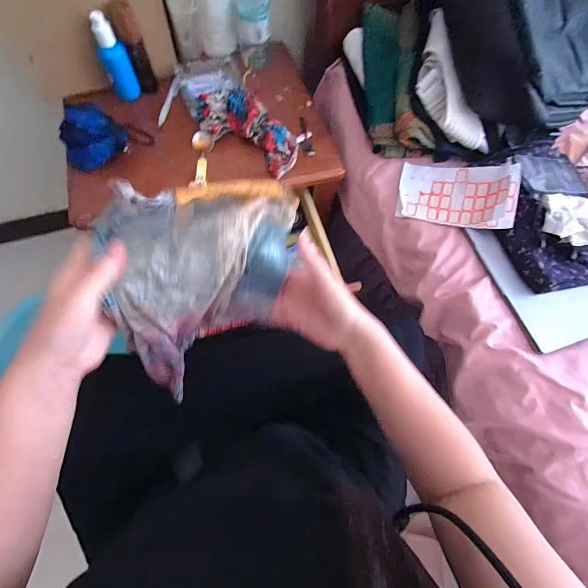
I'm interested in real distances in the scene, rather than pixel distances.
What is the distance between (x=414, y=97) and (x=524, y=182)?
24.4cm

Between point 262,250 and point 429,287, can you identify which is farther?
point 429,287

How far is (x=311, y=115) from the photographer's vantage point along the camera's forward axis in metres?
0.627

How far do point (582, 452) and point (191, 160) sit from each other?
2.614ft

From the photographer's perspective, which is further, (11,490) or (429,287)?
(429,287)

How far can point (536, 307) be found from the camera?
52.4 centimetres

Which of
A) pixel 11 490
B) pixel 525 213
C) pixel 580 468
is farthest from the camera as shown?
pixel 525 213

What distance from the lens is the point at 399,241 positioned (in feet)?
1.980

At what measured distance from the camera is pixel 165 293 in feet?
0.923

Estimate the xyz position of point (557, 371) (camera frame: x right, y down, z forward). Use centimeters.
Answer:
(41.0, 12.0, 49.4)

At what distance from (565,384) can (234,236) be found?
549mm

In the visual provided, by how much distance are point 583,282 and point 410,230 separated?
296 millimetres

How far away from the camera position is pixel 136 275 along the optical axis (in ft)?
0.896

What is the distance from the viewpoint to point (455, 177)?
594 millimetres

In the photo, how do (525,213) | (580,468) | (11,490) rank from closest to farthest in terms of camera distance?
1. (11,490)
2. (580,468)
3. (525,213)

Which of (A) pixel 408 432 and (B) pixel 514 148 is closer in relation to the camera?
(A) pixel 408 432

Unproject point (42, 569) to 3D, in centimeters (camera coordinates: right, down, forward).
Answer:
(-30.9, 33.9, 39.5)

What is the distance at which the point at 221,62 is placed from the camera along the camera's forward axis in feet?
2.084

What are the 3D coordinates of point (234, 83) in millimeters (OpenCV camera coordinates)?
(-123, -433, 637)

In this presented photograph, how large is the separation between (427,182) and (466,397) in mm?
397

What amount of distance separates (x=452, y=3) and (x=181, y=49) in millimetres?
517

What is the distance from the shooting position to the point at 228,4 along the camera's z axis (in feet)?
1.967

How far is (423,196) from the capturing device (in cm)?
60.0
